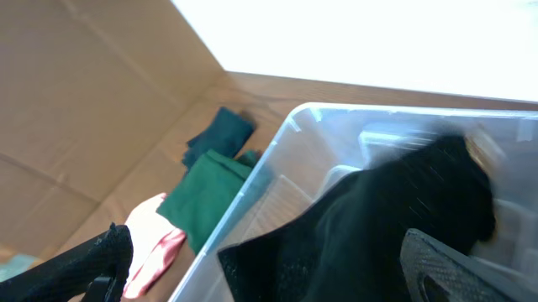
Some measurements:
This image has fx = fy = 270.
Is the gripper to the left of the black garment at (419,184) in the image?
yes
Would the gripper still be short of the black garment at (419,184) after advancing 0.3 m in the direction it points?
no
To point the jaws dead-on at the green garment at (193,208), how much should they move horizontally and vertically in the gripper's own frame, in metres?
0.131 left and 0.222 down
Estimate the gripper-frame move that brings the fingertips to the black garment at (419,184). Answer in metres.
0.140 right, 0.062 down and 0.145 forward
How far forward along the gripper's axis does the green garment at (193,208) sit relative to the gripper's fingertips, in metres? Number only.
0.321
